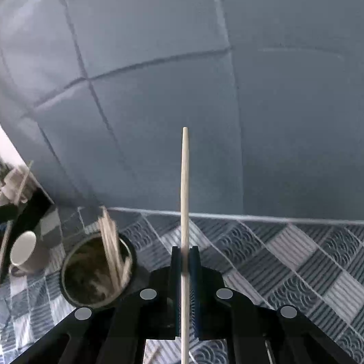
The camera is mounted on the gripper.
Checking: how far is the holder @ (97, 271) from my camera right now?
A) 10.1 inches
B) 41.8 inches
C) 20.5 inches
A) 10.1 inches
is the spot at pixel (99, 181) behind the spot at pixel (51, 91) depth-wise
A) No
B) Yes
B) Yes
What distance separates the spot at pixel (290, 52) from the camera?
A) 15.5 inches
B) 7.2 inches
B) 7.2 inches
Determine whether the spot at pixel (292, 314) is located at a distance greater than 1.9 inches from the camera.
A) Yes
B) No
A) Yes
Does the spot at pixel (49, 265) appear closer to the camera than the spot at pixel (182, 85) in this picture?
A) No
B) Yes
A) No
Could you work out the distance between the spot at pixel (290, 52) and the holder @ (97, 271)?
A) 24.1 inches
B) 9.0 inches
C) 14.7 inches
C) 14.7 inches
Please report the distance between the lens and the spot at pixel (104, 35).
A) 8.7 inches
B) 4.4 inches
A) 8.7 inches
Estimate the distance that separates the spot at pixel (182, 85) and the spot at pixel (292, 314).
A) 10.4 inches
B) 5.4 inches
C) 2.8 inches
D) 19.9 inches
A) 10.4 inches
